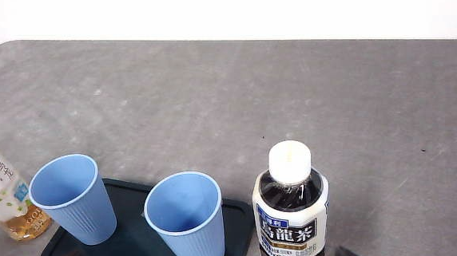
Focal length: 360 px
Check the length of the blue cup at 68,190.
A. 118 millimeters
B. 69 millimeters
A
